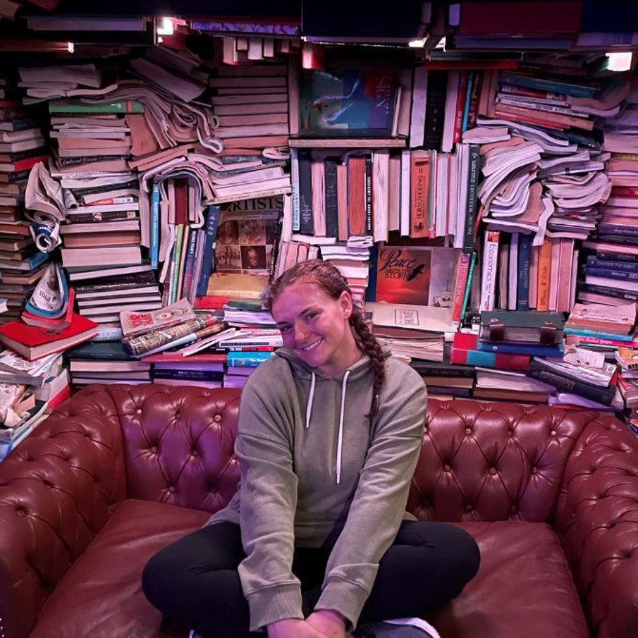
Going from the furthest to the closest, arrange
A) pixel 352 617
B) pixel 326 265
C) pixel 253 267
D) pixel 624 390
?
pixel 253 267, pixel 624 390, pixel 326 265, pixel 352 617

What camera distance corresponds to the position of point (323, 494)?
5.59 feet

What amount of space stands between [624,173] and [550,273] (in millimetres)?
450

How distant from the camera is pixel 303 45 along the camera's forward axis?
227cm

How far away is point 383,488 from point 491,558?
16.8 inches

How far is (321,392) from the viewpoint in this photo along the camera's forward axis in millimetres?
1730

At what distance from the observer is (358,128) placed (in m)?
2.66

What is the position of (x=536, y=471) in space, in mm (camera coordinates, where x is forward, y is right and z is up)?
(2000, 615, -433)

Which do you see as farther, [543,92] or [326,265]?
[543,92]

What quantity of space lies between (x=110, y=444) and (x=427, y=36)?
5.13 feet

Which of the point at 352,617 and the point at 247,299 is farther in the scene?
the point at 247,299

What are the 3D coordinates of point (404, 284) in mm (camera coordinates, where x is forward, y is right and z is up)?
(2912, 351, 142)

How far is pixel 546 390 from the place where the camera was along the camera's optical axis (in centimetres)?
262

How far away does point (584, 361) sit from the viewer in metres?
2.57

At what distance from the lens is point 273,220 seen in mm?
2902

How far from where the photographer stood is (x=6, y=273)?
263 cm

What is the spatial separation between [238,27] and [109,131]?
2.41ft

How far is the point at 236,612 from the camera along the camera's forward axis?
1.48 metres

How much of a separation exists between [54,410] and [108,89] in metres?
1.16

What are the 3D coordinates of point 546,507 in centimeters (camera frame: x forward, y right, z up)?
(198, 64, -53)

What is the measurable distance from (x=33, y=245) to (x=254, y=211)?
855mm

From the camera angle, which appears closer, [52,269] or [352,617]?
[352,617]

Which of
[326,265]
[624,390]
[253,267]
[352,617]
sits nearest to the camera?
[352,617]
